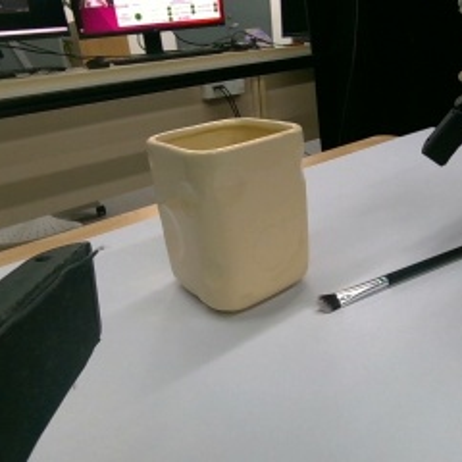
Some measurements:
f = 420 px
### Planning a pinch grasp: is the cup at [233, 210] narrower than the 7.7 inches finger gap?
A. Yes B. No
A

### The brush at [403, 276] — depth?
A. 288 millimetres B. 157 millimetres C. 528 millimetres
A

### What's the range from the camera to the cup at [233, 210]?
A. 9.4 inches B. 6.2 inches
A

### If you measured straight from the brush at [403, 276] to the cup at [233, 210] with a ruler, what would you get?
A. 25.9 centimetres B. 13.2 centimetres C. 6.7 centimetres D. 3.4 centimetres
B

